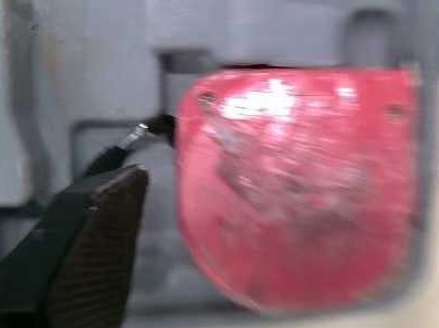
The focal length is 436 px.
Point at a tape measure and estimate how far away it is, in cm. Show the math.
Pixel: (293, 209)
Endpoints: (296, 68), (296, 311)
Size in pixels = 311 - 68 = 243 px
True size ~ 5.7 cm
Distance = focal length * true size / size in pixels = 436 * 5.7 / 243 = 10.2 cm
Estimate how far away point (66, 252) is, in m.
0.061
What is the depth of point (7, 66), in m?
0.098
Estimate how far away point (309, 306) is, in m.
0.102
